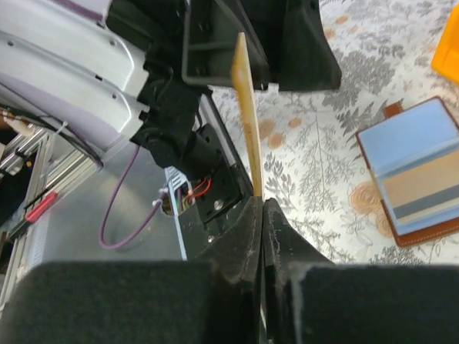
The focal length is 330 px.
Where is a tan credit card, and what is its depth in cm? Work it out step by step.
Location: (443, 184)
Endpoints: (428, 162), (444, 210)
Apparent span = √((444 − 428)² + (210 − 162)²) = 51 px
Physical span ≈ 5.2 cm
Depth = focal length × physical span / apparent span = 330 × 5.2 / 51 = 33.6 cm
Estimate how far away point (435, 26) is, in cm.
45.1
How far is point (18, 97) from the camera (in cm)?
63.0
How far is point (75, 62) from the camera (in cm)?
35.0
